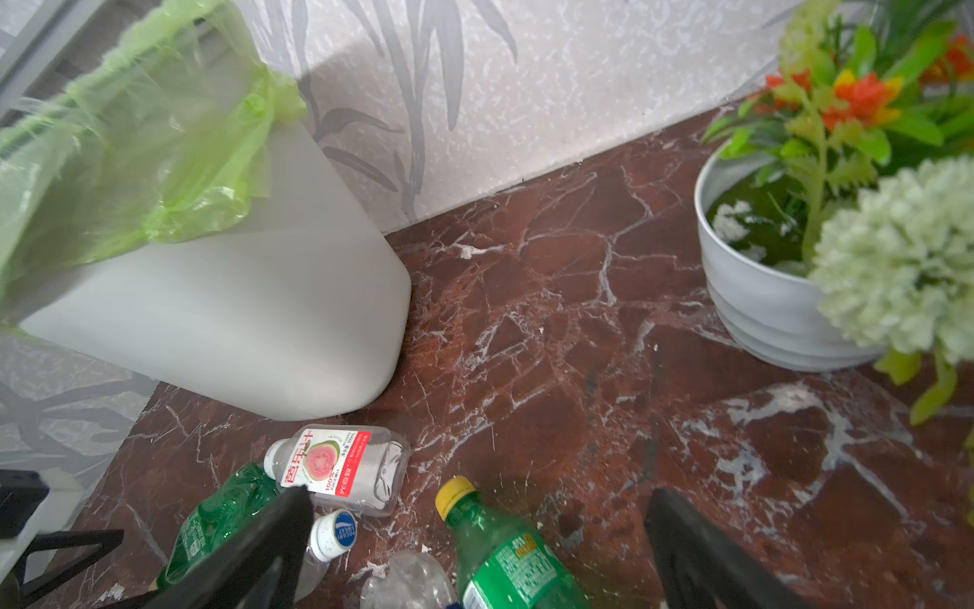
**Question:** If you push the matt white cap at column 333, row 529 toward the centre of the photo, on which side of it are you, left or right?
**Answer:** Left.

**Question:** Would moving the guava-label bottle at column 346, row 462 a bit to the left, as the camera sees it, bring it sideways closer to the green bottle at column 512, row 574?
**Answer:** No.

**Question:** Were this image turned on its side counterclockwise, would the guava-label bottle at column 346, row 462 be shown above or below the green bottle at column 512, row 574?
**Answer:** Below.

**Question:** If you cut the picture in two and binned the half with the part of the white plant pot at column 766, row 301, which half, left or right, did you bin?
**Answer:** Right.

